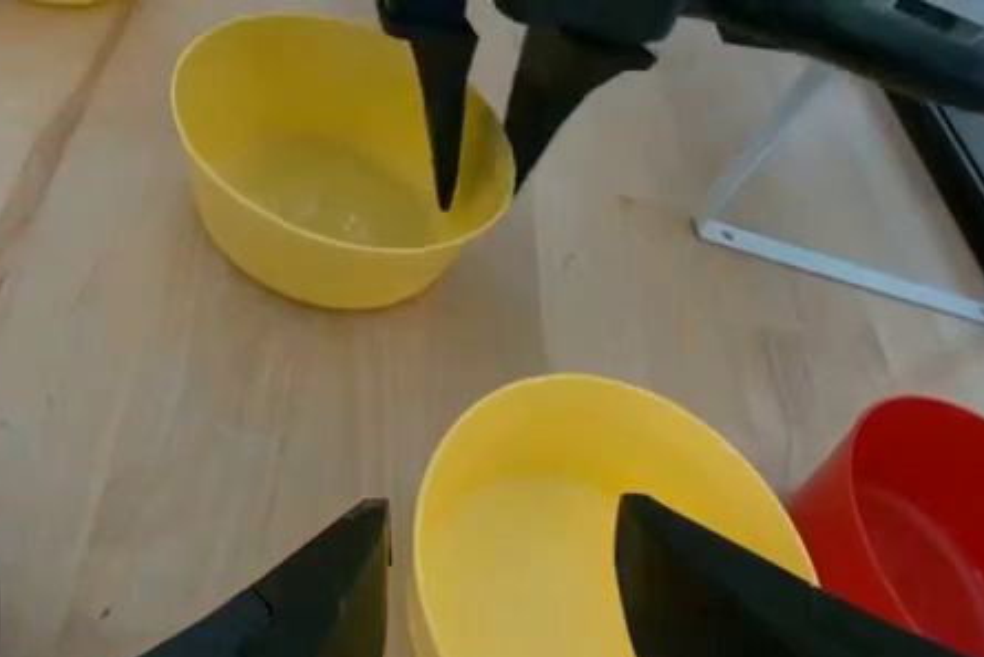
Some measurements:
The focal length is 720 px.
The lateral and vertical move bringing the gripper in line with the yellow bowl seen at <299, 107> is 6.3 cm left and 6.5 cm up.
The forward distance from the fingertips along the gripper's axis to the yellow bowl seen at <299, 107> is 21.4 cm.
